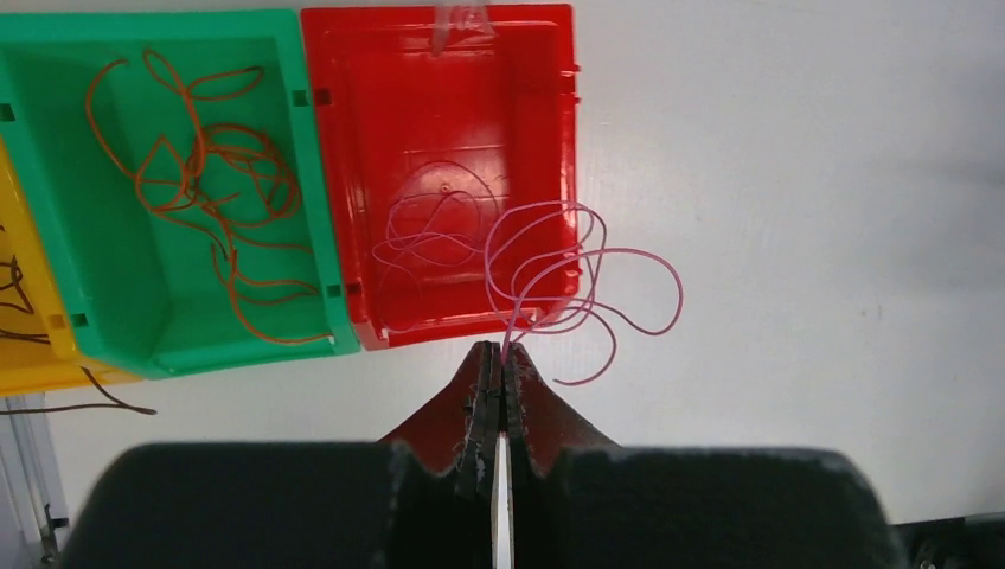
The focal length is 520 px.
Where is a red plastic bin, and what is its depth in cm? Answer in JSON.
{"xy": [448, 123], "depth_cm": 30.7}
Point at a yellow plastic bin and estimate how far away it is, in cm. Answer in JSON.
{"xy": [39, 368], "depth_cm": 26.7}
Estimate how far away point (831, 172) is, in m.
0.37
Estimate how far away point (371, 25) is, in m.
0.21
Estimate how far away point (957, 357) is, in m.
0.45
